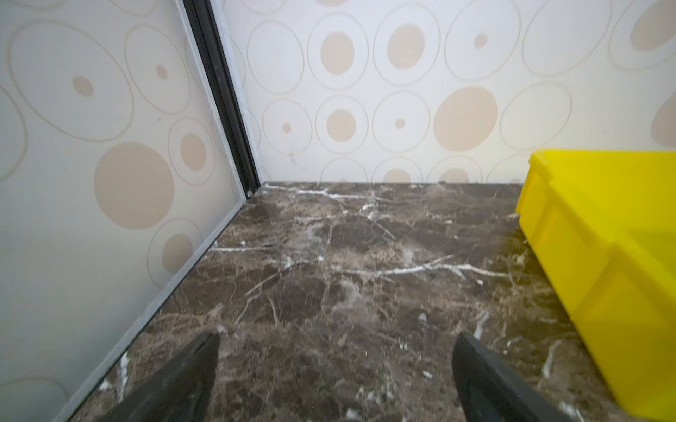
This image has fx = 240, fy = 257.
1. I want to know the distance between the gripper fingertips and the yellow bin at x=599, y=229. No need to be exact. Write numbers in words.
two hundred seventeen millimetres
